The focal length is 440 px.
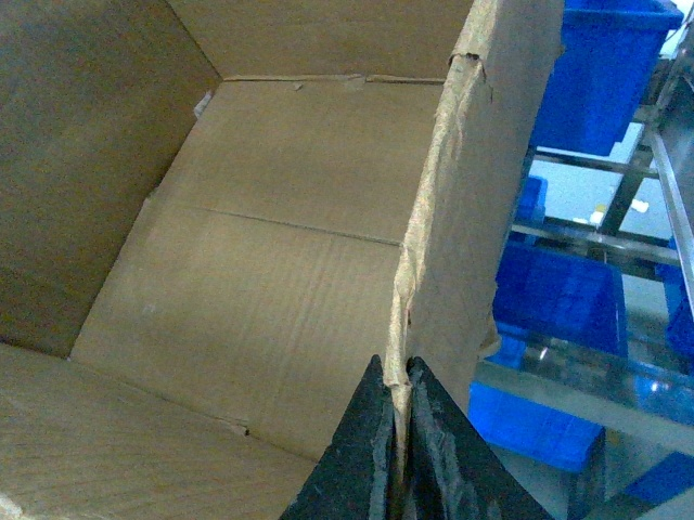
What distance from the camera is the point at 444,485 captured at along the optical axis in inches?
2.62

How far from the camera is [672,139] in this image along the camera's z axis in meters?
0.745

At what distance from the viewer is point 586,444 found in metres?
0.656

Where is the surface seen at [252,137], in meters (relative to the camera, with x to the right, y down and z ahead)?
(-0.090, -0.119, 0.387)

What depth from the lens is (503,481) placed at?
6.5cm

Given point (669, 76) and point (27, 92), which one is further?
point (669, 76)

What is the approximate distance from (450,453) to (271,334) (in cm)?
24.4

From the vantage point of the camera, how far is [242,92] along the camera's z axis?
1.367 feet

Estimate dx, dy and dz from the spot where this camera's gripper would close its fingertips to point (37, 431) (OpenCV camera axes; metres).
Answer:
(-0.128, 0.039, 0.062)

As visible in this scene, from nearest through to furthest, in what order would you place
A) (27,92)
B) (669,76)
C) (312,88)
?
(27,92), (312,88), (669,76)

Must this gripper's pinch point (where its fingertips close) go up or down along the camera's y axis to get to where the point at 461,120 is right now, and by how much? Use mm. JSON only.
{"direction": "up", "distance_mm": 57}

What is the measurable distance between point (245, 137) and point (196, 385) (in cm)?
21.9

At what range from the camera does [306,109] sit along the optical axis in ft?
1.257

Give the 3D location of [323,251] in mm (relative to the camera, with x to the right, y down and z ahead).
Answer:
(-22, -13, 318)

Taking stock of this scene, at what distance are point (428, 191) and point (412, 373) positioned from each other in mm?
38

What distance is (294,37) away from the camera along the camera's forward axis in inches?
14.14

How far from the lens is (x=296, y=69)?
1.291 ft

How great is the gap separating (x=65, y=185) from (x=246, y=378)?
200mm

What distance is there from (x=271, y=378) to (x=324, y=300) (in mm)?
63

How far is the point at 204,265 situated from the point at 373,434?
0.972 feet

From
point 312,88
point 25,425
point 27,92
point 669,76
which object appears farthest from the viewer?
point 669,76

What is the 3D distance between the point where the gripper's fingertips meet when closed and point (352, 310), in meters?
0.192

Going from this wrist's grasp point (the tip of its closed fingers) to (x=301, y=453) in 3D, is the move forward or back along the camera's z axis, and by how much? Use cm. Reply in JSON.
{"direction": "forward", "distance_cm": 16.3}

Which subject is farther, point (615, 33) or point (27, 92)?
point (615, 33)

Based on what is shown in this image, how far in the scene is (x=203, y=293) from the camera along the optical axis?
1.087 ft

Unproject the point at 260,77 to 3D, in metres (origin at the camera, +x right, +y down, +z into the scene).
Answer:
(-0.088, -0.184, 0.413)
